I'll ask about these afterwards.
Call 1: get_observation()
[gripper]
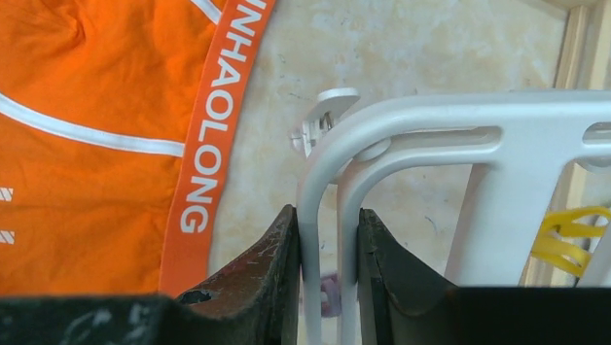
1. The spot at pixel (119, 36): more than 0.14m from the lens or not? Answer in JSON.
{"result": true}
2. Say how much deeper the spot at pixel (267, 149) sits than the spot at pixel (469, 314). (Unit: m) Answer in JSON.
{"result_m": 0.270}
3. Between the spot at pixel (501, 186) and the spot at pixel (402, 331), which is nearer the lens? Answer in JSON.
{"result": "spot at pixel (402, 331)"}
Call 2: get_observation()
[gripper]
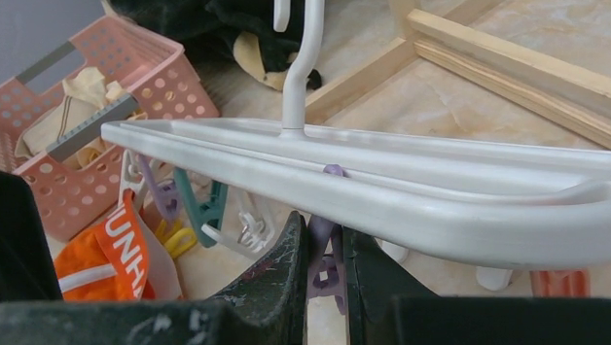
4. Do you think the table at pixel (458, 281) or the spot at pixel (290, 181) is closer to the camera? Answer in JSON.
{"result": "spot at pixel (290, 181)"}
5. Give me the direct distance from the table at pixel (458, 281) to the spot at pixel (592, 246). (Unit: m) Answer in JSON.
{"result_m": 0.157}
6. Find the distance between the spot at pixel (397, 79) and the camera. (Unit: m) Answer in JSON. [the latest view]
{"result_m": 0.370}
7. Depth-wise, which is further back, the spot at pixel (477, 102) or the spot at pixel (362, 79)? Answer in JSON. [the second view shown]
{"result": "spot at pixel (362, 79)"}
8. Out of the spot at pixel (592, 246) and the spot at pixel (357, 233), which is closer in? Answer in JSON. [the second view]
{"result": "spot at pixel (592, 246)"}
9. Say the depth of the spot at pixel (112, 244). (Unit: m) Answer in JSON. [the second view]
{"result_m": 0.305}
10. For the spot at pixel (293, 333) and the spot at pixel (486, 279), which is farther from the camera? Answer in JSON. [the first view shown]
{"result": "spot at pixel (486, 279)"}
